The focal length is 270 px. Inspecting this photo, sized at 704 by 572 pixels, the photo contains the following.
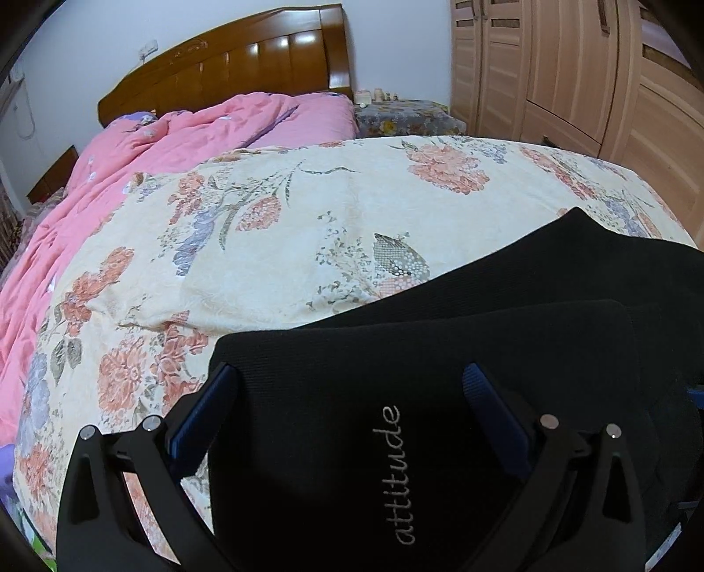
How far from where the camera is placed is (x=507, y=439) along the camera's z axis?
65 millimetres

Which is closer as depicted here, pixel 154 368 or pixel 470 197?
pixel 154 368

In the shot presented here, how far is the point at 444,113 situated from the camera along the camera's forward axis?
1.10m

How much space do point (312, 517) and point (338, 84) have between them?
5.281 ft

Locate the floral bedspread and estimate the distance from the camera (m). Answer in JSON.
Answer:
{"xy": [308, 211], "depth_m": 0.237}

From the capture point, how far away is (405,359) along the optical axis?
0.10 metres

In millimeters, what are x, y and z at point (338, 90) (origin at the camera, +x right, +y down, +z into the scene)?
(-70, -1064, 1165)

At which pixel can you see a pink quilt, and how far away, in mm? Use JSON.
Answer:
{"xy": [145, 150], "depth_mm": 769}

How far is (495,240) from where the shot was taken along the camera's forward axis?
0.633 ft

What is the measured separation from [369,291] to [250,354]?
0.09m

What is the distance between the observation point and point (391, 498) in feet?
0.26

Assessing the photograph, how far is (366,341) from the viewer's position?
11.0 centimetres

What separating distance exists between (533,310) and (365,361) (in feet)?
0.28

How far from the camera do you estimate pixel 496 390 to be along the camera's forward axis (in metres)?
0.08

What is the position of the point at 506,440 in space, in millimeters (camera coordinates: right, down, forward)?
(48, 47, 65)

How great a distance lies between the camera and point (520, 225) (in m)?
0.20

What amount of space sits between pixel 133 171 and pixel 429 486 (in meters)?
1.00

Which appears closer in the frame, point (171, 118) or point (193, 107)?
point (171, 118)

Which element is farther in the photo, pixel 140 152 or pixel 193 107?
pixel 193 107
